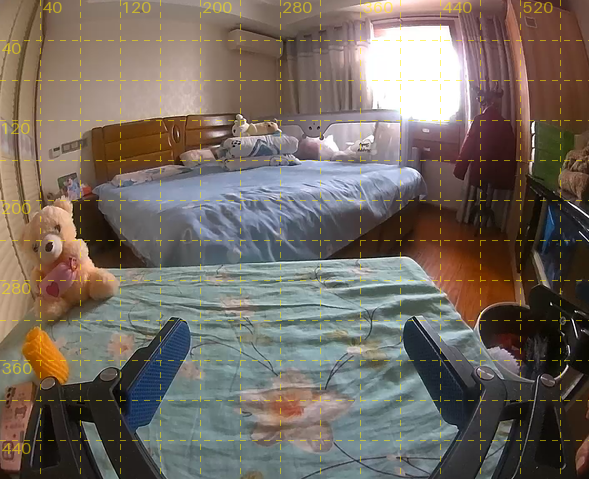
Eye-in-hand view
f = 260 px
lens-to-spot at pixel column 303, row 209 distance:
31.2 inches
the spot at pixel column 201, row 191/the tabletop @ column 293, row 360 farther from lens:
the spot at pixel column 201, row 191
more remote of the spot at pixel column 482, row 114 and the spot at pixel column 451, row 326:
the spot at pixel column 482, row 114
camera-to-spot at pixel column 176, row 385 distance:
9.5 inches
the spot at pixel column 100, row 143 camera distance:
66.1 inches
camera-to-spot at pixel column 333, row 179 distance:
43.4 inches
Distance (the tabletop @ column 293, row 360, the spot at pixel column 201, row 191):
32.8 inches
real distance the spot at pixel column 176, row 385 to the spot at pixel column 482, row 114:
95.6 inches
